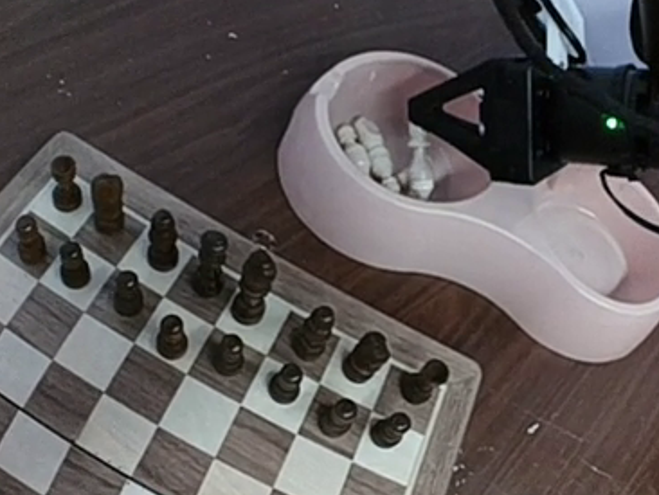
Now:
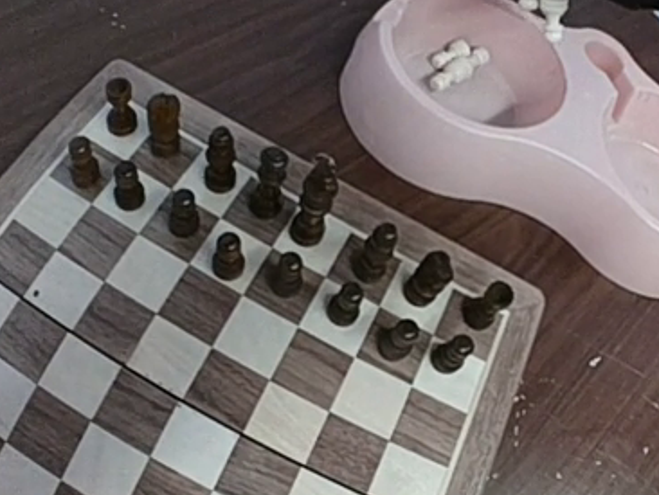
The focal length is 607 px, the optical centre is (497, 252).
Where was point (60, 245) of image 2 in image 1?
[8, 322]
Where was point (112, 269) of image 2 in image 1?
[60, 347]
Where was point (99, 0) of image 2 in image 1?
[46, 66]
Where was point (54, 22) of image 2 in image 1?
[2, 87]
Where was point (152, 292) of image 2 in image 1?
[99, 371]
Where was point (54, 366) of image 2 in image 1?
[7, 443]
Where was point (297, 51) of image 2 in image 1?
[239, 122]
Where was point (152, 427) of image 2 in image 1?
out of view
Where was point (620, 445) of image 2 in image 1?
out of view
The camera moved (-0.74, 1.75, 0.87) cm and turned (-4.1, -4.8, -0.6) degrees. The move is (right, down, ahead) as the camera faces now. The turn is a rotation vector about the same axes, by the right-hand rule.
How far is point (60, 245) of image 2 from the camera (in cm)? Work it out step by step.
Match in image 1: (8, 322)
Lens distortion: too large to triangulate
Depth by eye: about 23.7 cm
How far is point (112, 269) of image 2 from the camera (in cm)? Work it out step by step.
Match in image 1: (60, 347)
Lens distortion: too large to triangulate
Depth by eye: about 24.4 cm
